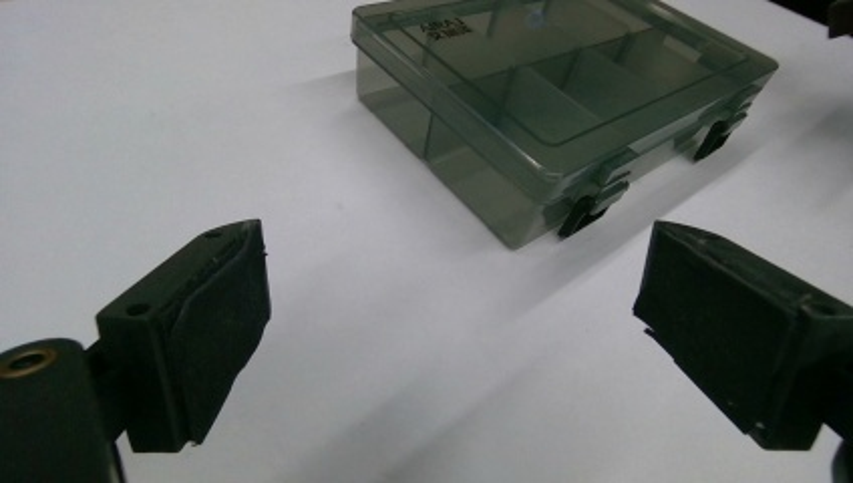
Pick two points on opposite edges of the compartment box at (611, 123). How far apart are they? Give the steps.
Physical size ≈ 18.8 cm
Edges: (385, 123), (739, 123)
Size in the image = 739 - 385 = 354 px
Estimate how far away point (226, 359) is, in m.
0.077
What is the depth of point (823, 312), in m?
0.063
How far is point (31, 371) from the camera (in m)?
0.054
